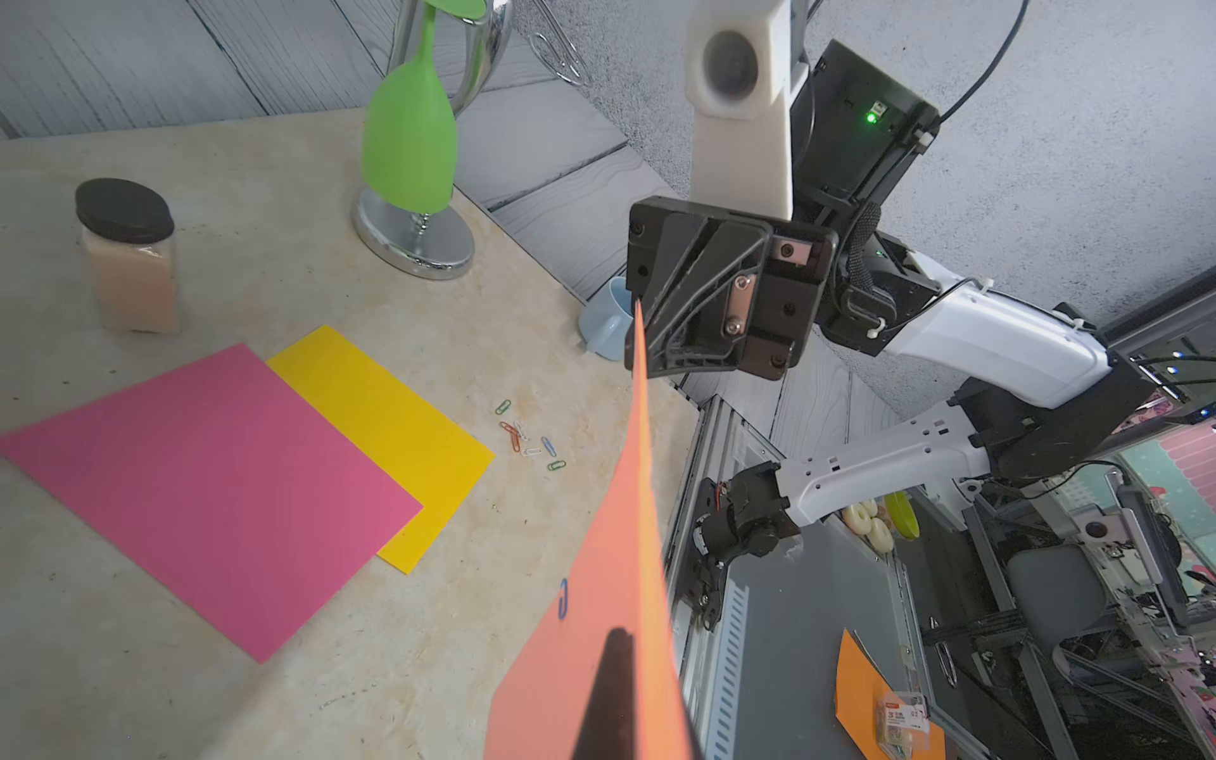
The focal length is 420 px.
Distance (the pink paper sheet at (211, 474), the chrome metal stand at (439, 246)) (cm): 34.4
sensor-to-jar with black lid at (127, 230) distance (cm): 27.7
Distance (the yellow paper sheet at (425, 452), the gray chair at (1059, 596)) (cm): 206.5
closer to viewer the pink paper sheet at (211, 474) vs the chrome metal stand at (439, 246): pink paper sheet
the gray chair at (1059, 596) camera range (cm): 145.3
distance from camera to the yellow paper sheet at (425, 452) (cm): 42.2
